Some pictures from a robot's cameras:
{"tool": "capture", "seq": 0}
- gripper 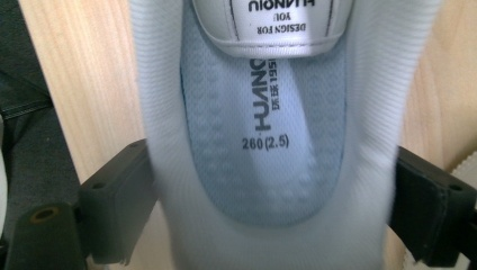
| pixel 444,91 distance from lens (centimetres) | 13.8 |
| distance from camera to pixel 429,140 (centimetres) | 14.4 |
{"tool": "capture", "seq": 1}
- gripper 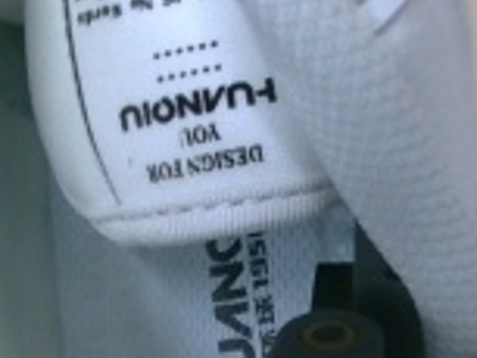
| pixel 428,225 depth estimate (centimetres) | 8.3 |
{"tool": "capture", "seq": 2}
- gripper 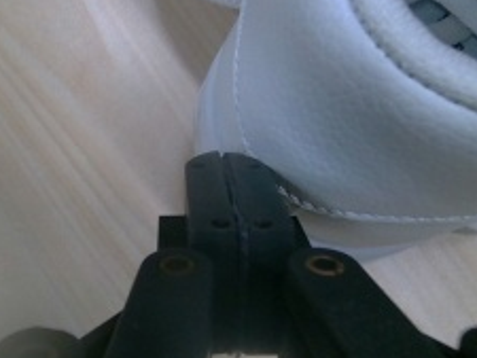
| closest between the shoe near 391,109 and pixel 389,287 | shoe near 391,109 |
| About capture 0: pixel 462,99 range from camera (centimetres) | 13.8 |
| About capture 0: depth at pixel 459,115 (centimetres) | 14.0 |
